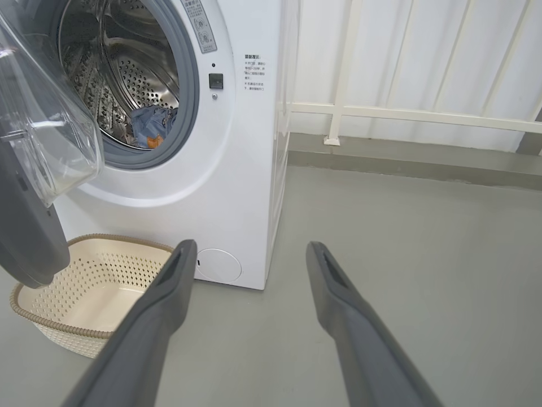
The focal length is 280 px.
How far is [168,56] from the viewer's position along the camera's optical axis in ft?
2.220

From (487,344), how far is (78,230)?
88.1 centimetres

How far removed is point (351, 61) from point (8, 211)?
1.186 meters

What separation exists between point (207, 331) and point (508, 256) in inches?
31.93

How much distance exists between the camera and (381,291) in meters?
0.660

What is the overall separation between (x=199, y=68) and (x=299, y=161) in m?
0.856

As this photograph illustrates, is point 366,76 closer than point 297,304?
No

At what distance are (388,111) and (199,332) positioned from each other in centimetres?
105.8

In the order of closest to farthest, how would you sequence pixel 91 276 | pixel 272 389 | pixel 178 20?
pixel 178 20
pixel 272 389
pixel 91 276

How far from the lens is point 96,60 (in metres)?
0.648

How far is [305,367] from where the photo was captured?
19.47 inches

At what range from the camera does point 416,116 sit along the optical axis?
1.144m

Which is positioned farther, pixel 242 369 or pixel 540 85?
pixel 540 85

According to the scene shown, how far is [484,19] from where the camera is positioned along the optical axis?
39.08 inches

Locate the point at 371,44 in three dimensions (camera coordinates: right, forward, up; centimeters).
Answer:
(37.7, 107.6, 59.7)

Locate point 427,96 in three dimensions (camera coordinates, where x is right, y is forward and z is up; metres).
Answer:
(0.613, 1.146, 0.419)

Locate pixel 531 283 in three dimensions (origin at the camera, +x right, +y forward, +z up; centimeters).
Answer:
(62.8, 70.8, -19.3)

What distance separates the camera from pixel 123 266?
0.591m

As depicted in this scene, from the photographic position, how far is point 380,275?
2.315 ft

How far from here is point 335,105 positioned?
1128mm

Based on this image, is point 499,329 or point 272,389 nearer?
point 272,389

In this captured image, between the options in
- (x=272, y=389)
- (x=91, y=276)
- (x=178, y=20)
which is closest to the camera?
(x=178, y=20)

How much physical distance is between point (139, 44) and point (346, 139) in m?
0.949
